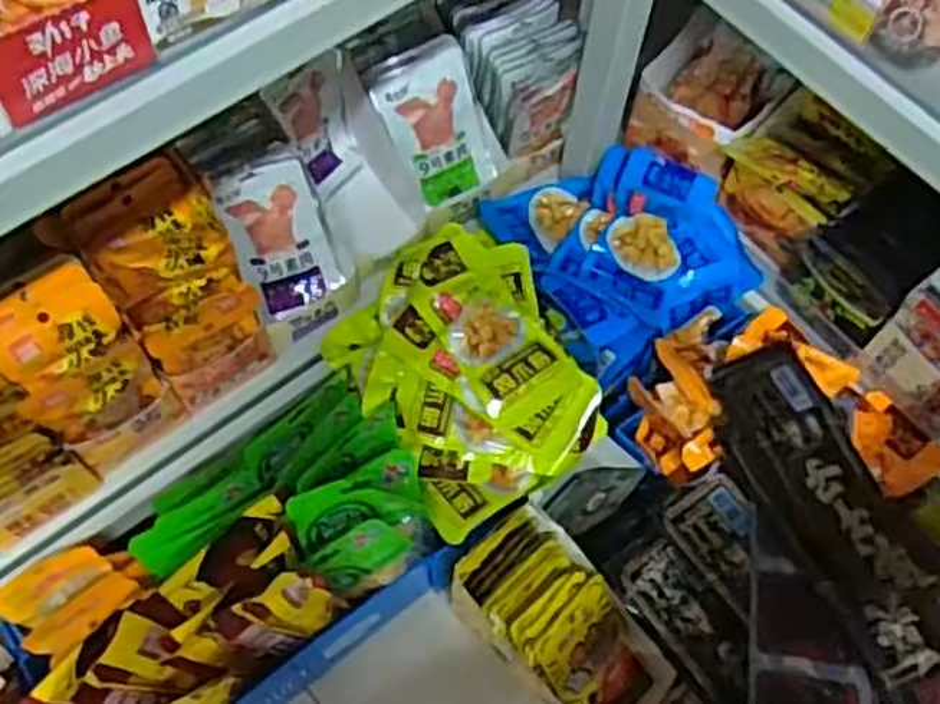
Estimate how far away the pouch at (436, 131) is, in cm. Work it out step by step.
Endpoints: (405, 51), (469, 192)
True size ≈ 12.2 cm
Apparent size = √((469 − 405)² + (192 − 51)²) = 155 px
Focal length ≈ 960 px
Distance from the camera = focal length × true size ÷ apparent size = 960 × 12.2 ÷ 155 = 75.6 cm
